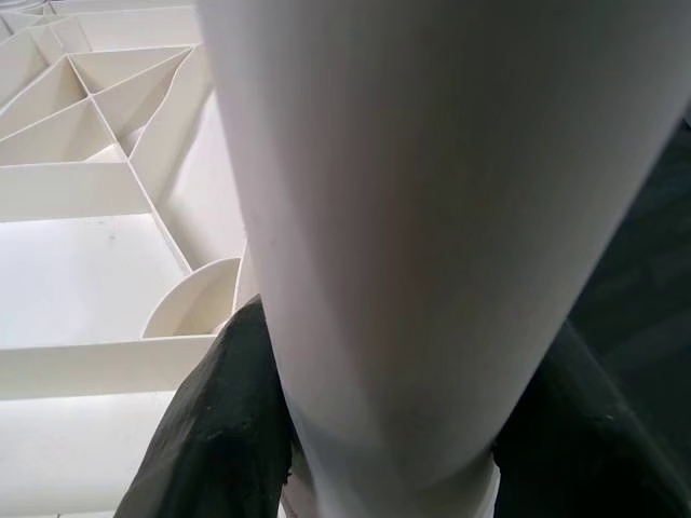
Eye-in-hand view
Relative to the camera, the spot at x=64, y=409 sits at a depth of 16 cm.
The spot at x=102, y=230 lies at roughly 22 cm from the camera.
From where the picture was taken, the spot at x=71, y=258 is about 21 cm away.
For the spot at x=23, y=198 versus the spot at x=428, y=291, the deeper object is the spot at x=23, y=198.
In this photo, of the spot at x=145, y=199 and the spot at x=24, y=116, the more distant one is the spot at x=24, y=116.
In the real scene, the spot at x=428, y=291 and the spot at x=23, y=198 are separated by 25 cm, point to point.
